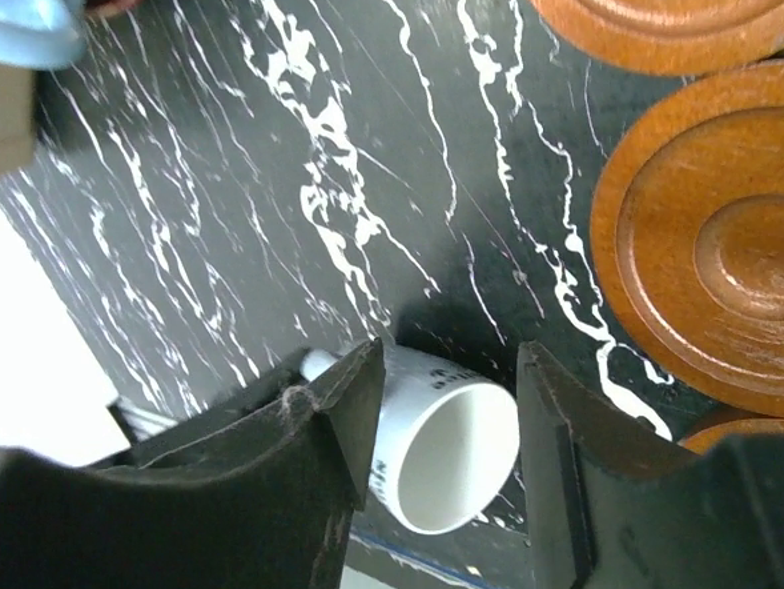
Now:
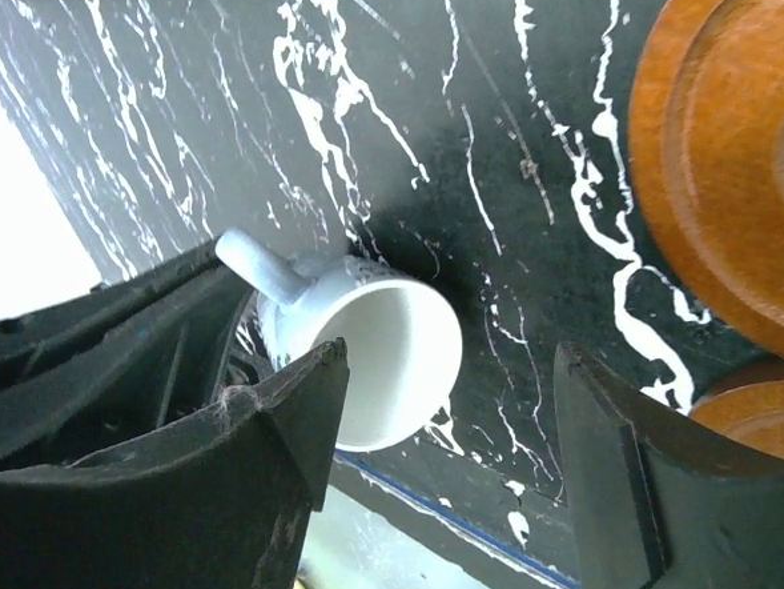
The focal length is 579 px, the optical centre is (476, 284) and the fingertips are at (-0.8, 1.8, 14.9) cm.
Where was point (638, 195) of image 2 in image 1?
[605, 293]
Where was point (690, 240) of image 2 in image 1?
[646, 323]
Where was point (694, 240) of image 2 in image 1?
[649, 323]
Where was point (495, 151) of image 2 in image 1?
[492, 265]
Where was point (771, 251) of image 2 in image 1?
[705, 326]
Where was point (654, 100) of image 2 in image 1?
[606, 229]
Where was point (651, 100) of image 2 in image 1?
[604, 229]
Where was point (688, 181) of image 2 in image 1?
[638, 282]
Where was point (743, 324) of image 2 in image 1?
[696, 382]
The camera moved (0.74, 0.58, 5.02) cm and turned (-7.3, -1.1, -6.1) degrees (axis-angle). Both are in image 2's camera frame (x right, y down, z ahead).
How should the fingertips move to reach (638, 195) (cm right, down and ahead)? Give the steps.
Same point in image 1: (605, 293)
Lens distortion: small
Corrected for the turn = (605, 293) rotated by (7.3, 1.1, 6.1) degrees = (620, 233)
Disparity in y = 233 - 195 = 38 px
Pixels from centre = 233 - 284 = -51 px
Depth = (focal length × move down - pixels from centre × move ahead) / disparity = (579 × 0.58 - (-51) × 5.02) / 38 = (335.82 - (-256.02)) / 38 = 591.84 / 38 = 15.6 cm
Right of the camera = (x - centre x) × depth / focal length = (638 - 476) × 15.6 / 579 = 4.4 cm
Down from the camera = (y - centre y) × depth / focal length = (195 - 284) × 15.6 / 579 = -2.4 cm
Offset = (right, down, depth) - fingertips = (4.4, -2.4, 15.6) - (-0.8, 1.8, 14.9) = (5.2, -4.2, 0.7) cm
Between the fingers? no
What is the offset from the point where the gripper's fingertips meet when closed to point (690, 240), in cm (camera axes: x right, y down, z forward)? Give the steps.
Same point in image 1: (646, 323)
Lens distortion: small
Corrected for the turn = (646, 323) rotated by (7.3, 1.1, 6.1) degrees = (656, 268)
Disparity in x = 656 - 690 = -34 px
Pixels from centre = 656 - 476 = 180 px
Depth = (focal length × move right - pixels from centre × move ahead) / disparity = (579 × 0.74 - 180 × 5.02) / (-34) = (428.46 - 903.6) / (-34) = -475.14 / (-34) = 14.0 cm
Right of the camera = (x - centre x) × depth / focal length = (690 - 476) × 14.0 / 579 = 5.2 cm
Down from the camera = (y - centre y) × depth / focal length = (240 - 284) × 14.0 / 579 = -1.1 cm
Offset = (right, down, depth) - fingertips = (5.2, -1.1, 14.0) - (-0.8, 1.8, 14.9) = (6.0, -2.9, -0.9) cm
Between the fingers? no
